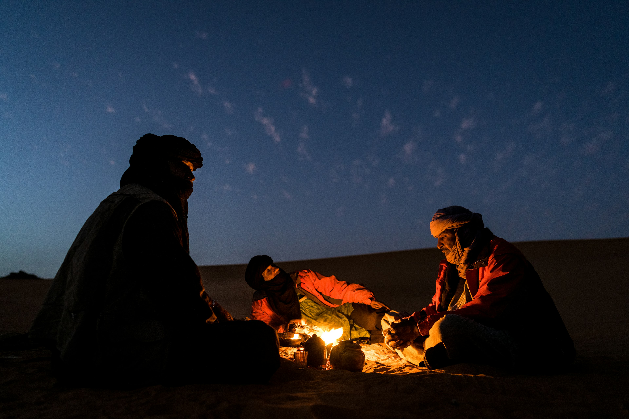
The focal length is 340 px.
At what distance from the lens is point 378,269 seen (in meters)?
26.2

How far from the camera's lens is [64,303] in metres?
2.12

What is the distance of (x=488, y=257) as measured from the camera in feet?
11.3

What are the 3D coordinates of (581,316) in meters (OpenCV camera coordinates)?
(6.47, 2.60, 8.23)

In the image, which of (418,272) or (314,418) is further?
(418,272)

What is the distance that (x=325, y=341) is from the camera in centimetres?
394

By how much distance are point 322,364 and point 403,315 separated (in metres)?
1.38

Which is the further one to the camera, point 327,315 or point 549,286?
point 549,286

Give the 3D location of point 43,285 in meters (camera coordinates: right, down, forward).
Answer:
(-15.18, 4.26, 18.97)

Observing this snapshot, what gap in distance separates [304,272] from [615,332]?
5548 mm

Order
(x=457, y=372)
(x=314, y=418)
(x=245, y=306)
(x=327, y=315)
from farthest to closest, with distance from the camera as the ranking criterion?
(x=245, y=306)
(x=327, y=315)
(x=457, y=372)
(x=314, y=418)

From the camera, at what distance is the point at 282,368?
2836 millimetres

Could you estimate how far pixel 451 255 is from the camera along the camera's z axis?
12.5 feet

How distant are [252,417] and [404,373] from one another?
5.50 ft

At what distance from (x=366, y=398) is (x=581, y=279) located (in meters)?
16.3

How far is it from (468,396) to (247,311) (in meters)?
10.2

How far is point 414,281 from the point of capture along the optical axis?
1870 centimetres

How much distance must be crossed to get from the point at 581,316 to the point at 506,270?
727cm

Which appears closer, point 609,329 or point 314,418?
point 314,418

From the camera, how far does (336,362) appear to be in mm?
3270

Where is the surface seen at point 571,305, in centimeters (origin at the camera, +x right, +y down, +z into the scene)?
(746, 279, 984)

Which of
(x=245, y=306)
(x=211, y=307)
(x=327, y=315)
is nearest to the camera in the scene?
(x=211, y=307)

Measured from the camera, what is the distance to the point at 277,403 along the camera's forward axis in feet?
6.31
